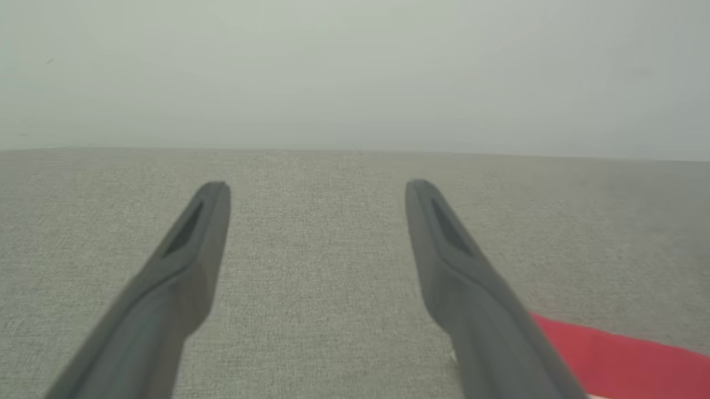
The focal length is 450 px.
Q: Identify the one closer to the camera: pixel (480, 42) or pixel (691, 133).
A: pixel (480, 42)
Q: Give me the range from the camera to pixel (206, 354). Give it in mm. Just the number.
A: 263
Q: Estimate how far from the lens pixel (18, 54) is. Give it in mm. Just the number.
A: 562
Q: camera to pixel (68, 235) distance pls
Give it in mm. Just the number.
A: 340
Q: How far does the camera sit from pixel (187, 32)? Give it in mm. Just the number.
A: 572
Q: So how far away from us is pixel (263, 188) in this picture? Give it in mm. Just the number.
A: 426
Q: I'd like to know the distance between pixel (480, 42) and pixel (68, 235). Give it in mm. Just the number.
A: 556
